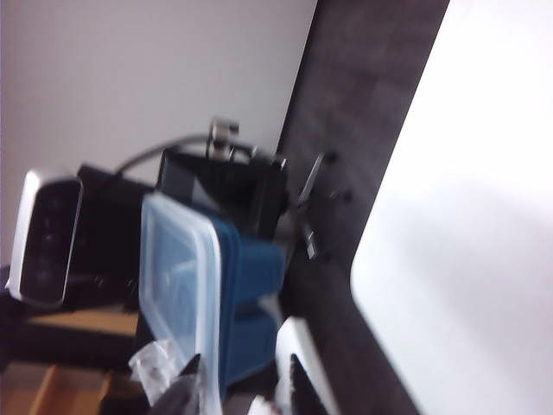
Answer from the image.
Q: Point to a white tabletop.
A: (467, 217)
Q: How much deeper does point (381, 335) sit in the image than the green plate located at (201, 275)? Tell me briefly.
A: I don't see the green plate anywhere in the frame.
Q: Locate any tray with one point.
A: (251, 293)
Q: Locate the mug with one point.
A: No mug in view, so I can't say.
